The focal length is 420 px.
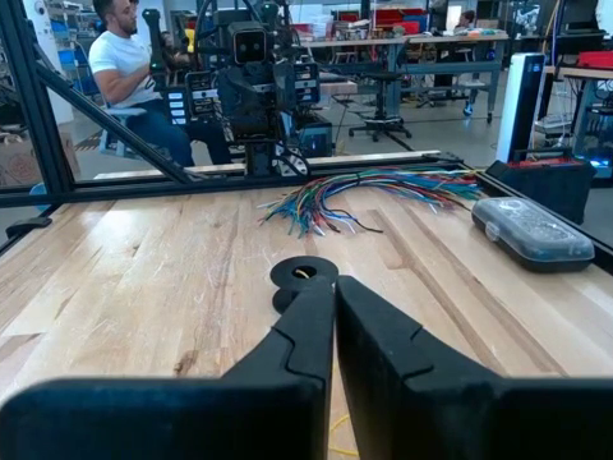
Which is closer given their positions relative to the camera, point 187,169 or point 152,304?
point 152,304

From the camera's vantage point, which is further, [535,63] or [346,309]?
[535,63]

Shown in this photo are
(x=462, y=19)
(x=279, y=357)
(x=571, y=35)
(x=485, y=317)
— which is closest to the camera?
(x=279, y=357)

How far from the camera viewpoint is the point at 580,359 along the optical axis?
337mm

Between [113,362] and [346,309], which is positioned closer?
[346,309]

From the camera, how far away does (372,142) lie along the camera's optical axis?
12.243ft

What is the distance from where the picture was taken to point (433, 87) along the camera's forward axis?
4.360 m

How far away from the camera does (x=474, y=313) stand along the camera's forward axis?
1.301 ft

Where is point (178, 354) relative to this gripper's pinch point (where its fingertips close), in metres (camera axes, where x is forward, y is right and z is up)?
(0.247, -0.119, -0.090)

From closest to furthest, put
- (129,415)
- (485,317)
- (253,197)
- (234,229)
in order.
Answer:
1. (129,415)
2. (485,317)
3. (234,229)
4. (253,197)

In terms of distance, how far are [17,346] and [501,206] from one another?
0.563 meters

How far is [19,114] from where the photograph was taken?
0.720 metres

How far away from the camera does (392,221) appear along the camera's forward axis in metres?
0.598

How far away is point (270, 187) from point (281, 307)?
372 mm

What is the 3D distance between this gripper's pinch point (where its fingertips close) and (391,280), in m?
0.359

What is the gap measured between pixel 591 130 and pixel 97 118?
11.539 ft

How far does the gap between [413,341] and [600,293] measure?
1.468 feet

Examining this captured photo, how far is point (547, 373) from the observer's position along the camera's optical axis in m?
0.325

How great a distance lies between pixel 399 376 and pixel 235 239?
515 millimetres

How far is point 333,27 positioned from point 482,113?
206.2 centimetres

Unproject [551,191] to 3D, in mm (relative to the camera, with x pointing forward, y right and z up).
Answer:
(2214, 1290, 206)

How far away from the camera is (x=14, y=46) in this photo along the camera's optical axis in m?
0.618

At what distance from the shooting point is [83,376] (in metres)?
0.334

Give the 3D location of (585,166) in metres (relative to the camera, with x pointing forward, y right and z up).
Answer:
(2.190, 1.455, 0.330)

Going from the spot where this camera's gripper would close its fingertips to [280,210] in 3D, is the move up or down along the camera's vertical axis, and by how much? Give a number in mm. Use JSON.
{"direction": "up", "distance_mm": 49}

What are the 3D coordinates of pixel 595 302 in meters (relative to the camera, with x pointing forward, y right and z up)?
(0.407, 0.280, -0.070)

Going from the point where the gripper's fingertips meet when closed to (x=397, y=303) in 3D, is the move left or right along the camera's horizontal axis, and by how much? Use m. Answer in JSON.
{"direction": "right", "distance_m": 0.084}
